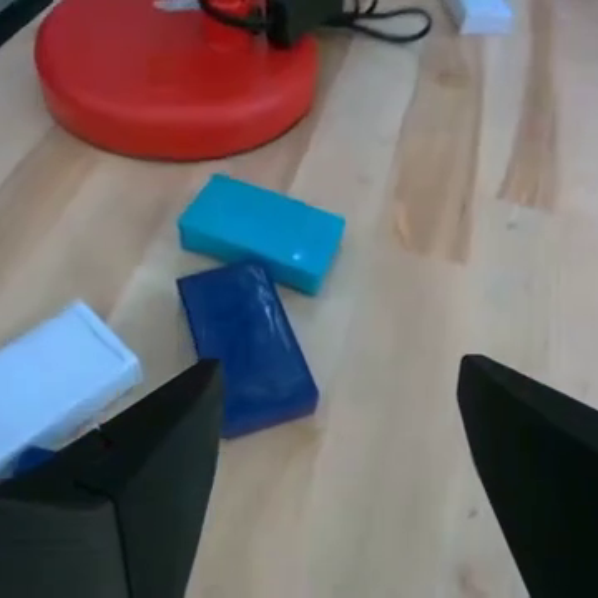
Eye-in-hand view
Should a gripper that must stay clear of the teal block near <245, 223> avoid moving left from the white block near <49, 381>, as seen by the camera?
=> no
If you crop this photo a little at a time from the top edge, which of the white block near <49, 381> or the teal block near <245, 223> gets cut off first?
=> the teal block
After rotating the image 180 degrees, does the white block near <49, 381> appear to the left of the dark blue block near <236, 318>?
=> no
